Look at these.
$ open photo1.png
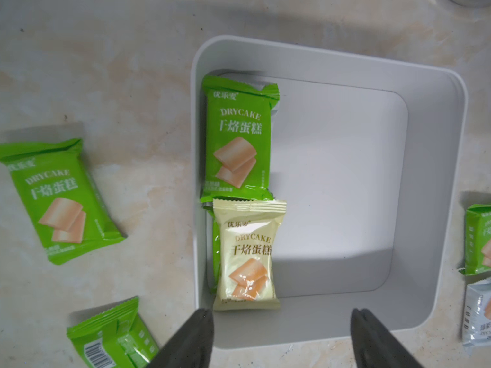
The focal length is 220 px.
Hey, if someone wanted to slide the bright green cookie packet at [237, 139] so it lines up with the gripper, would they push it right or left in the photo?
right
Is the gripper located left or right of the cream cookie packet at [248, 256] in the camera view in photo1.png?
right
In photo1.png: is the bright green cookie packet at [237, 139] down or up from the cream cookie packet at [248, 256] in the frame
up
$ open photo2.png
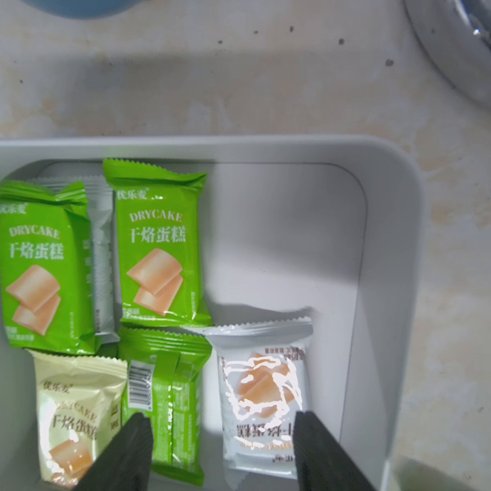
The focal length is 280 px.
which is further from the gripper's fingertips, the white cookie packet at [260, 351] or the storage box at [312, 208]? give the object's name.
the storage box
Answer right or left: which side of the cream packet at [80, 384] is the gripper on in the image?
right
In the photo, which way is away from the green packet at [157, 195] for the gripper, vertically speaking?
down
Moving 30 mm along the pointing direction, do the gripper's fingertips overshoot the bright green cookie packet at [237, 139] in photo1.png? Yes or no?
no
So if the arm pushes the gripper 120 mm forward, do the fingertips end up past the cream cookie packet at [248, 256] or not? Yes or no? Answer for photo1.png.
yes
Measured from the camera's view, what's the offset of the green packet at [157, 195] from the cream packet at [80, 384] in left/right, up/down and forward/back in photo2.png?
43 mm to the right, 88 mm up and 14 mm back
